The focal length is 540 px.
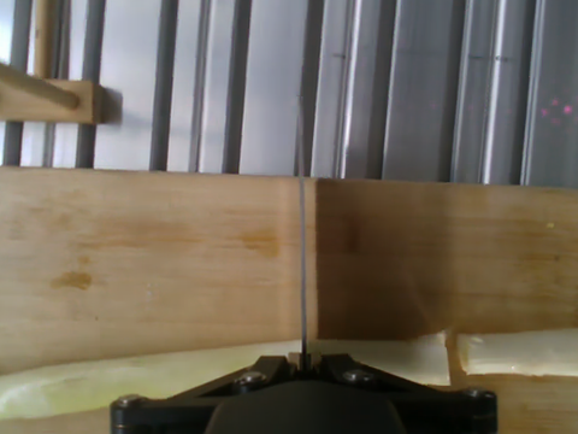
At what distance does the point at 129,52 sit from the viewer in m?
0.302

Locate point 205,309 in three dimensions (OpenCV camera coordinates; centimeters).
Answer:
(-4.4, 4.8, 28.7)

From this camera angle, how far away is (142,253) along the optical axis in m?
0.288

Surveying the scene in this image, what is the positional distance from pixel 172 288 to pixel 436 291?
0.138 m

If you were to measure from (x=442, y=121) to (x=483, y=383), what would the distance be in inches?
5.58

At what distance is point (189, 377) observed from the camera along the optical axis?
0.275 metres

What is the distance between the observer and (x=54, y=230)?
0.949ft

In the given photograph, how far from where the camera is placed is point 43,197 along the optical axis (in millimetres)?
289

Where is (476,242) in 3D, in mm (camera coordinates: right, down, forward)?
(98, 14, 282)

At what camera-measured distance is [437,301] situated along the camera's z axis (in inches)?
11.13

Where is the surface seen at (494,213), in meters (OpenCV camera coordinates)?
(0.108, -0.002, 0.282)

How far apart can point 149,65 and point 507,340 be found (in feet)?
0.782

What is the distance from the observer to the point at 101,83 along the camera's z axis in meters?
0.303

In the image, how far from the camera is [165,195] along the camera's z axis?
0.287 m

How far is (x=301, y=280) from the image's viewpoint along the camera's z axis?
0.284 m

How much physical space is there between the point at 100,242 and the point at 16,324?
61 millimetres

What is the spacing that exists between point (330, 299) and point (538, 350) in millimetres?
107

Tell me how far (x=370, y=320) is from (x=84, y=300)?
14.9cm
